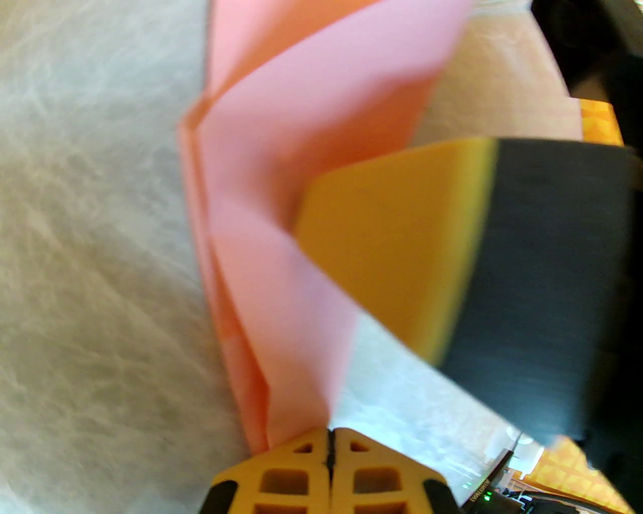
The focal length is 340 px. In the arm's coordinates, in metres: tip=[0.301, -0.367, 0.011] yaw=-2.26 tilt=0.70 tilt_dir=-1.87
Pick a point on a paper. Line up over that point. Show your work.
Paper: at (281, 150)
Going straight down, the gripper lands at: (302, 425)
Error right in the picture: about -0.009 m
Error up in the picture: about 0.074 m
Picture right, in the arm's axes = (cos(yaw), sin(yaw)) = (cos(-2.26), sin(-2.26)) = (-0.636, -0.772)
Picture up, in the arm's axes = (-sin(yaw), cos(yaw)) = (0.772, -0.636)
Move = error right * picture right + error up * picture up = -0.009 * (-0.636, -0.772) + 0.074 * (0.772, -0.636) = (0.063, -0.040) m
Target = tip + move = (0.301, -0.367) + (0.063, -0.040) = (0.364, -0.407) m
Distance to move = sqrt(0.063^2 + (-0.040)^2) = 0.075 m
Already lined up (within 0.02 m)? 0.075 >= 0.02, so no
